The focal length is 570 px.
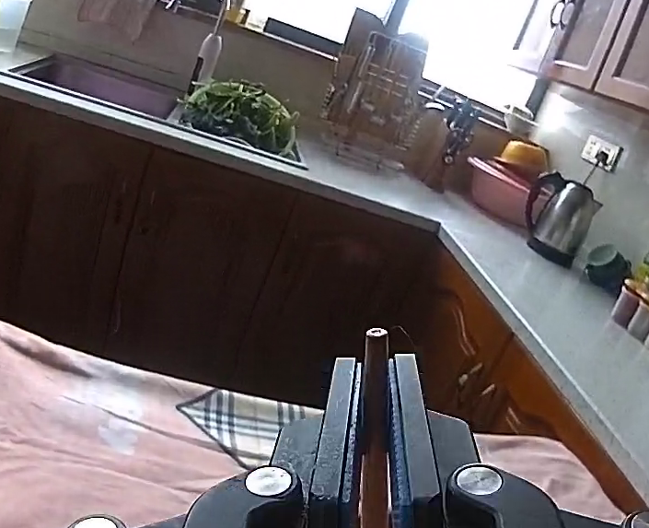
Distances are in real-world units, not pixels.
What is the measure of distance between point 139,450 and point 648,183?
149.7 cm

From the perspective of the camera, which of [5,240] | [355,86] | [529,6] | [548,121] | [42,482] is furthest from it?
[548,121]

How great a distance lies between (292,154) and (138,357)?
2.216ft

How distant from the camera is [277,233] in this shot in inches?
53.37

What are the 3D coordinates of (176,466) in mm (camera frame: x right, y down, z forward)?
(-132, 179, 469)

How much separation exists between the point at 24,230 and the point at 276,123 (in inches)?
28.01

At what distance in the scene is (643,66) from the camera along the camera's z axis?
45.74 inches

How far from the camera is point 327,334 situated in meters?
1.499

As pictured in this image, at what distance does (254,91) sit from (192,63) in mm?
298

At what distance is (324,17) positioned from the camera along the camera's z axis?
184.8cm

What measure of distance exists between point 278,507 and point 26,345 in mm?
535

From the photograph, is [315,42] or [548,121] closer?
[315,42]

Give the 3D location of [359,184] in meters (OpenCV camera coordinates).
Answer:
(0.088, -0.201, 1.433)

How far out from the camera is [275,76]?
170.8 cm

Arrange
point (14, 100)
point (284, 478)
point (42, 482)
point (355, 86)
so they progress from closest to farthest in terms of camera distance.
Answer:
1. point (284, 478)
2. point (42, 482)
3. point (14, 100)
4. point (355, 86)

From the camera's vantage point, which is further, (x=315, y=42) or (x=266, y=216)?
(x=315, y=42)

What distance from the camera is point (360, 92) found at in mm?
1605

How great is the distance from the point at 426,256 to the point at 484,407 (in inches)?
19.18

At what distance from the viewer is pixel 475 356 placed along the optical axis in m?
1.107

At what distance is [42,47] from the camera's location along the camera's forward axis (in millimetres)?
1533

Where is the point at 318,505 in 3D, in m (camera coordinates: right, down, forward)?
(-0.001, 0.035, 0.078)

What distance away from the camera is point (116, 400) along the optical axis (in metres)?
0.513

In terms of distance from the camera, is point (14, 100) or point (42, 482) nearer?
point (42, 482)
